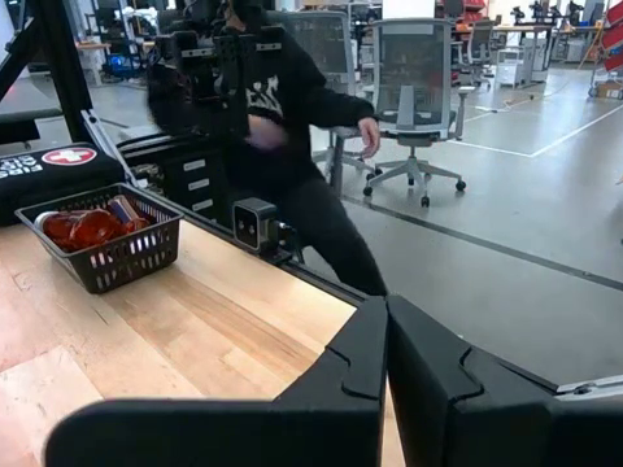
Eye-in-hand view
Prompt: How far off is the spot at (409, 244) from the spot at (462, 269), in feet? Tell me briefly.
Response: Around 1.2ft.

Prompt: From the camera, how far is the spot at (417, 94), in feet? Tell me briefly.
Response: About 8.8ft.

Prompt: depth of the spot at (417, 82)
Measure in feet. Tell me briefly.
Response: 8.8ft or so.

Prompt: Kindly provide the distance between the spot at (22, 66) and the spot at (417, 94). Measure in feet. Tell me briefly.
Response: Approximately 7.9ft.

